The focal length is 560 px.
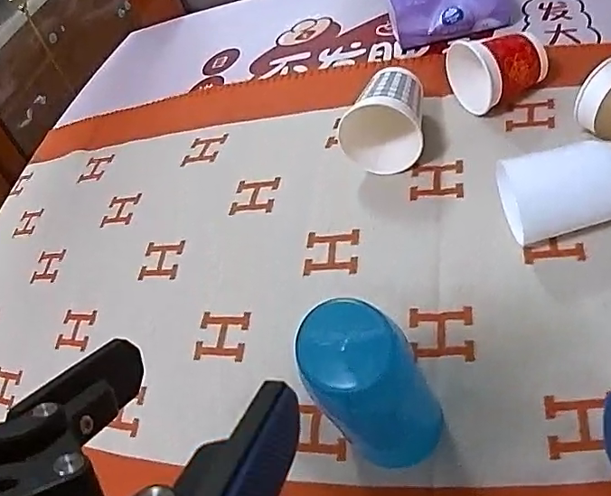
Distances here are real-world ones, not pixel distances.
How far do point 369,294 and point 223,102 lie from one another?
36.2 cm

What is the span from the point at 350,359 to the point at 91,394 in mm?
150

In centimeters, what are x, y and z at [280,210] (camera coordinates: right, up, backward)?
(-2.3, 3.4, -50.5)

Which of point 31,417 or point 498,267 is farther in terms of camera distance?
point 498,267

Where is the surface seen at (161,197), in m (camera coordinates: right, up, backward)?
(-0.158, 0.053, -0.585)

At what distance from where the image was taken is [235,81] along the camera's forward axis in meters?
0.690

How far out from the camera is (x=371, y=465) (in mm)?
330

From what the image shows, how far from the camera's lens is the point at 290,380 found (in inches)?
15.35

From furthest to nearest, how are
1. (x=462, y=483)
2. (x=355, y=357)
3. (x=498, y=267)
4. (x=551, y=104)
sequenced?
1. (x=551, y=104)
2. (x=498, y=267)
3. (x=462, y=483)
4. (x=355, y=357)

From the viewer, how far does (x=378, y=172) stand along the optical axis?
0.488m

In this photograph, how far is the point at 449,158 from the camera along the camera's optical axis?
1.547 ft

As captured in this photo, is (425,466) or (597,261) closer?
(425,466)

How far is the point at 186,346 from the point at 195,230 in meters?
0.128

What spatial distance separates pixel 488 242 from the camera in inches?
15.82

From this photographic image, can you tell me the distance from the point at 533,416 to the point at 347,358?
134 mm

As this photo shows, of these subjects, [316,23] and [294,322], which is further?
[316,23]

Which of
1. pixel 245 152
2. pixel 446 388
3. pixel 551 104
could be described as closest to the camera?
pixel 446 388

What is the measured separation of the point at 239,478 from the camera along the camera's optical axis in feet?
0.301

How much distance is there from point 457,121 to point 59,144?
0.592 meters

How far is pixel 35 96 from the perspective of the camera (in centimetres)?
150.6

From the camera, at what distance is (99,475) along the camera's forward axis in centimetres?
39.8

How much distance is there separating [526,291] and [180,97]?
0.534 m

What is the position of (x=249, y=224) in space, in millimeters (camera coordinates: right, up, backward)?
(-52, 21, -506)
